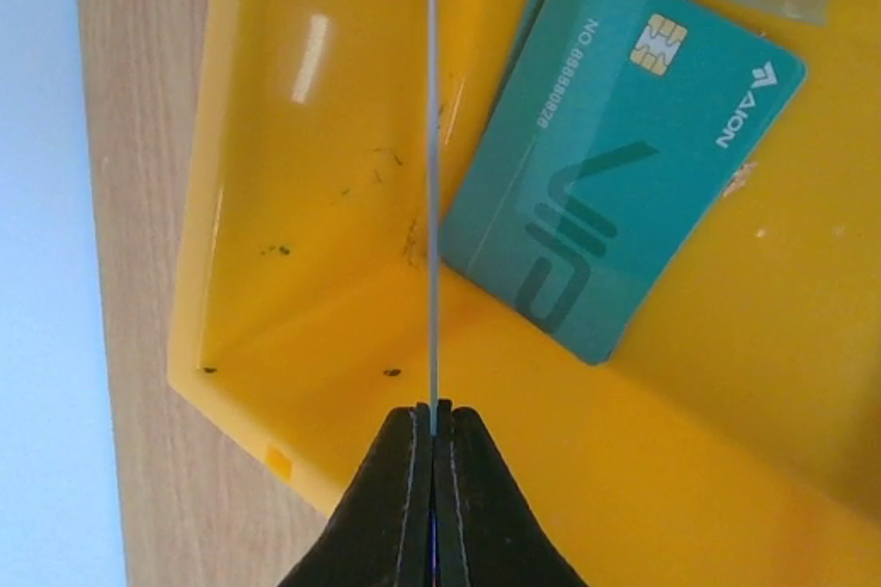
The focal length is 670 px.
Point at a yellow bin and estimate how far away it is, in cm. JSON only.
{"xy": [767, 458], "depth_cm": 15.1}
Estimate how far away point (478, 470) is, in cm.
7.2
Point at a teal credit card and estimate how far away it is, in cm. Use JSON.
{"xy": [640, 97], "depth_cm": 14.6}
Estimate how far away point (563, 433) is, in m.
0.146
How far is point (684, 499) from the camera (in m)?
0.137
